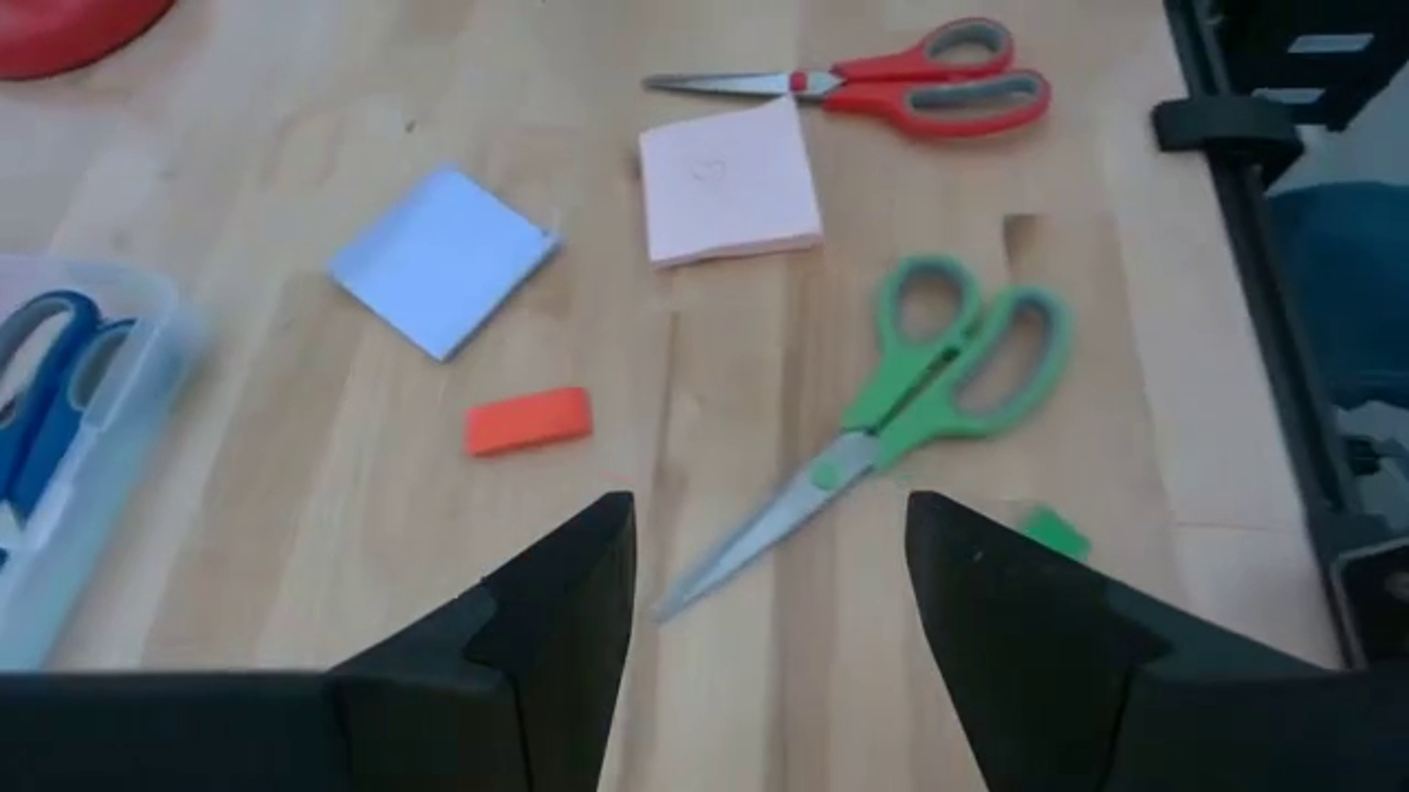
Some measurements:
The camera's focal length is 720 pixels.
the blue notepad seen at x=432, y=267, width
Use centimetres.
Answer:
7.6 cm
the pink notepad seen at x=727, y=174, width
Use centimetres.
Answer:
7.4 cm
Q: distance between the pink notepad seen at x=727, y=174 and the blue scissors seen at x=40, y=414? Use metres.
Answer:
0.301 m
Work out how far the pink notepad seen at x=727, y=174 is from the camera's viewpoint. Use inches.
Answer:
12.6 in
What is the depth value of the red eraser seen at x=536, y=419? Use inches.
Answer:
11.2 in
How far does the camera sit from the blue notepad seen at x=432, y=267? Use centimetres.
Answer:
32.2 cm
